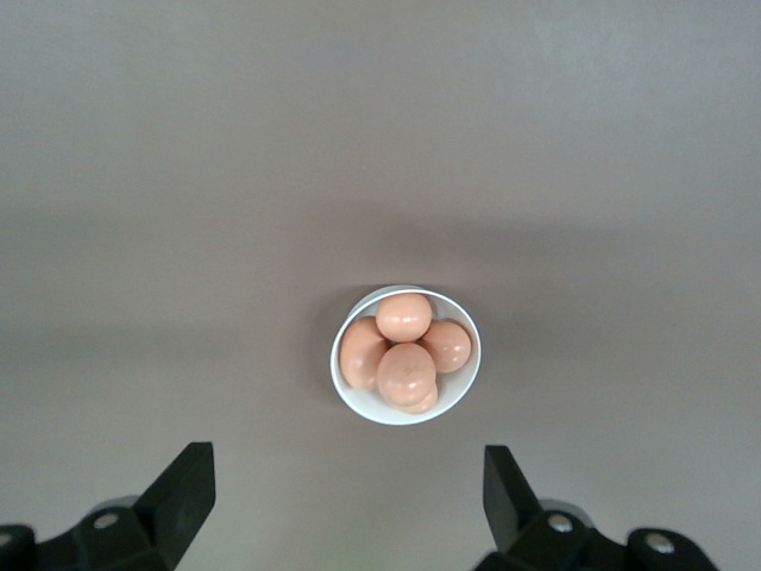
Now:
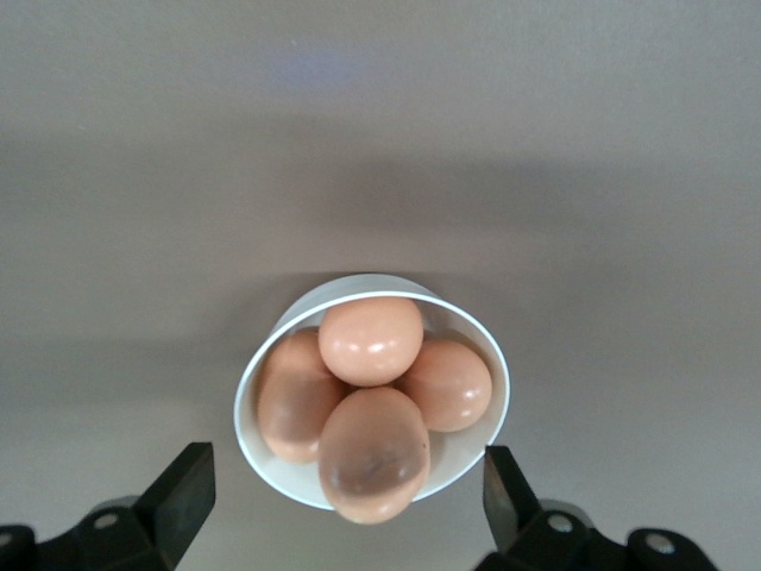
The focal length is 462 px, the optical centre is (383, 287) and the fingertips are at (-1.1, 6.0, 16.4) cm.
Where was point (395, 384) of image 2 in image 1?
[416, 342]
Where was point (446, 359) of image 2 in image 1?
[445, 330]
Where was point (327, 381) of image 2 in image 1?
[380, 342]
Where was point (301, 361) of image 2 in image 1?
[365, 333]
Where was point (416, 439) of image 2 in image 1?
[428, 364]
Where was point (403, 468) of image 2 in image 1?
[421, 378]
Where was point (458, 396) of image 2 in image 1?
[451, 349]
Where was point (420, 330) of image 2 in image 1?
[430, 312]
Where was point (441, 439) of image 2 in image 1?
[442, 380]
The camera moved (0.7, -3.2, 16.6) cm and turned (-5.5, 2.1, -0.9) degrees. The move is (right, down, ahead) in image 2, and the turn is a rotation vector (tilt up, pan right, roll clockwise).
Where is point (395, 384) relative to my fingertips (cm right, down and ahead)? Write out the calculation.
Match in image 1: (416, 342)
Lens distortion: small
Corrected for the turn = (416, 342) rotated by (5.5, -2.1, 0.9) degrees = (398, 298)
Disparity in y = 298 − 384 = -86 px
Pixels from centre = 298 − 287 = 11 px
Depth = (focal length × move down − pixels from centre × move ahead) ÷ disparity = (462 × (-3.2) − 11 × 16.6) ÷ (-86) = (-1478.4 − 182.6) ÷ (-86) = -1661 ÷ (-86) = 19.3 cm
Right of the camera = (x − centre x) × depth ÷ focal length = (395 − 383) × 19.3 ÷ 462 = 0.5 cm
Down from the camera = (y − centre y) × depth ÷ focal length = (384 − 287) × 19.3 ÷ 462 = 4.1 cm
From the fingertips = (right, down, depth) − fingertips = (0.5, 4.1, 19.3) − (-1.1, 6.0, 16.4) = (1.6, -1.9, 2.9) cm
Between the fingers? no
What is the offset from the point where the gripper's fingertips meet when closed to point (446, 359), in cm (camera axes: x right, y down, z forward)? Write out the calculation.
Match in image 1: (445, 330)
Lens distortion: small
Corrected for the turn = (445, 330) rotated by (5.5, -2.1, 0.9) degrees = (427, 286)
Disparity in y = 286 − 359 = -73 px
Pixels from centre = 286 − 287 = -1 px
Depth = (focal length × move down − pixels from centre × move ahead) ÷ disparity = (462 × (-3.2) − (-1) × 16.6) ÷ (-73) = (-1478.4 − (-16.6)) ÷ (-73) = -1461.8 ÷ (-73) = 20.0 cm
Right of the camera = (x − centre x) × depth ÷ focal length = (446 − 383) × 20.0 ÷ 462 = 2.7 cm
Down from the camera = (y − centre y) × depth ÷ focal length = (359 − 287) × 20.0 ÷ 462 = 3.1 cm
From the fingertips = (right, down, depth) − fingertips = (2.7, 3.1, 20.0) − (-1.1, 6.0, 16.4) = (3.8, -2.9, 3.6) cm
Between the fingers? no
